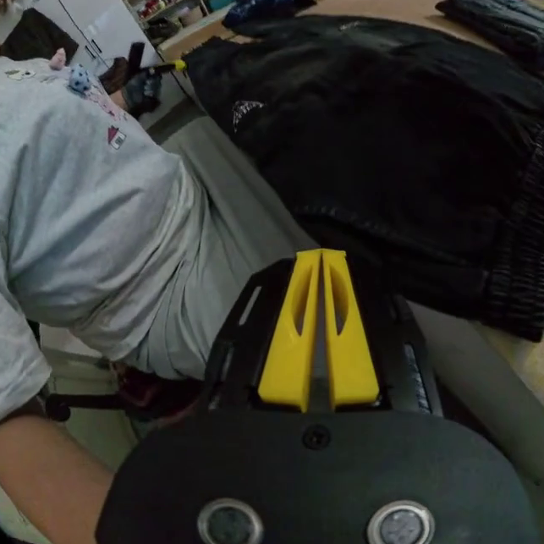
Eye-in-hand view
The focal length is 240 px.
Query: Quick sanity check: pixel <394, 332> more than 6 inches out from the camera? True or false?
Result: false
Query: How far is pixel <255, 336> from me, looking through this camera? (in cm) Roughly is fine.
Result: I'd say 8 centimetres.
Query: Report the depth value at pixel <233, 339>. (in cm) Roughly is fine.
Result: 8 centimetres.
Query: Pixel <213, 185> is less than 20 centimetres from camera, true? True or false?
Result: false
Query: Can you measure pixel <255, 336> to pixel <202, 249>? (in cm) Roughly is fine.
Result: It comes to 35 centimetres.
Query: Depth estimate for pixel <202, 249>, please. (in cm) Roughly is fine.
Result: About 40 centimetres.
